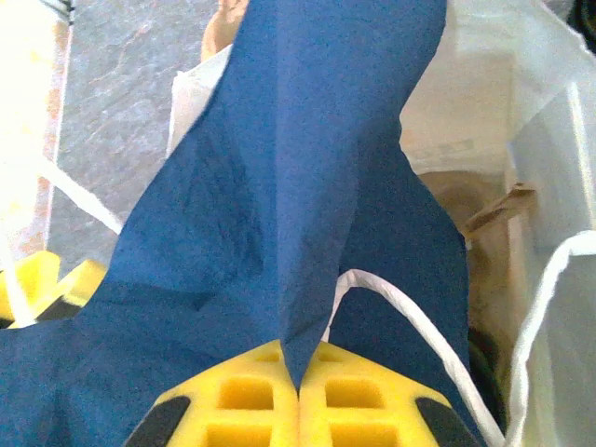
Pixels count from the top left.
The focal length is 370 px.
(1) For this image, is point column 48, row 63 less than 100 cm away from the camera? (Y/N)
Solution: Y
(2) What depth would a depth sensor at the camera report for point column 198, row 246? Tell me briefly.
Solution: Approximately 12.8 cm.
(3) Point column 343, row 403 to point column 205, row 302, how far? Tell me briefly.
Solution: Best guess: 6.7 cm.
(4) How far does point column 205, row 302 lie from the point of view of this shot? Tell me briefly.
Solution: About 12.4 cm from the camera.
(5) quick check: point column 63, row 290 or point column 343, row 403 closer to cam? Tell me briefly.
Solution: Point column 343, row 403 is nearer.
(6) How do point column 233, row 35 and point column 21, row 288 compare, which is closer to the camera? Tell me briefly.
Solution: Point column 21, row 288 is nearer the lens.
